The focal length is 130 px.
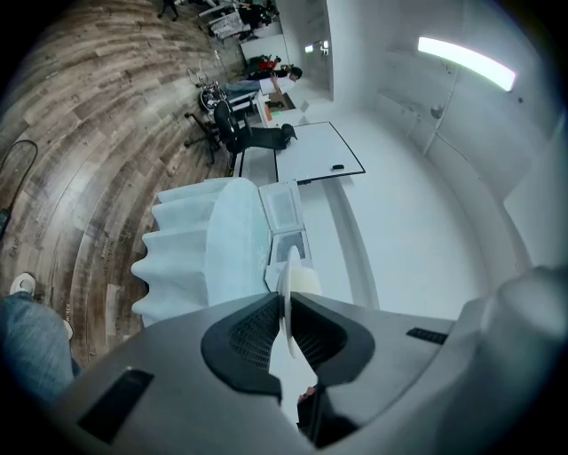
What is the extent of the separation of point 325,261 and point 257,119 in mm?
3117

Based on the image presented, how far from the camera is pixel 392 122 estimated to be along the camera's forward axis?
178.5 centimetres

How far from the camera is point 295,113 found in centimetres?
232.2

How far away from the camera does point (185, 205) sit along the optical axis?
409 millimetres

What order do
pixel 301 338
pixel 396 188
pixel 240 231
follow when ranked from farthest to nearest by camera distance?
pixel 396 188 → pixel 240 231 → pixel 301 338

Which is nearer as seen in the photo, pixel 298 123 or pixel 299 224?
pixel 299 224

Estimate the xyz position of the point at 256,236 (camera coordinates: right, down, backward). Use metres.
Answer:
(-0.150, 0.051, -0.723)

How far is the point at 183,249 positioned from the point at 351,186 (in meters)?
1.54

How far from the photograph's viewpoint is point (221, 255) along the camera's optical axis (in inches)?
15.36

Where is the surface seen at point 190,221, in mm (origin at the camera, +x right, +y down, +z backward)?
(-309, -19, -389)

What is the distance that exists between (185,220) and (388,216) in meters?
1.57

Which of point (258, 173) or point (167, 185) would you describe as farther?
point (258, 173)

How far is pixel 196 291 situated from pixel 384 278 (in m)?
1.28

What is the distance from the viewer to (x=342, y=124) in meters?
1.90

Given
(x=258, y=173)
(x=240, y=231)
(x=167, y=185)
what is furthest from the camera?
(x=258, y=173)

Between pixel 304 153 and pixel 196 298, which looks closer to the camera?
pixel 196 298

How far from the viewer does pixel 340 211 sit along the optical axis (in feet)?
4.69

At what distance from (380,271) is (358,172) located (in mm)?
989

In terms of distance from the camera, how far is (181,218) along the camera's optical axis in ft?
1.32

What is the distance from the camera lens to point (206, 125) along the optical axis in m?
1.40

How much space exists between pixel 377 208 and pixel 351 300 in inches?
37.00

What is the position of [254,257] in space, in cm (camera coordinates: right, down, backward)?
(-14.5, 14.3, -62.9)

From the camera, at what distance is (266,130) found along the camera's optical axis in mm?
1572
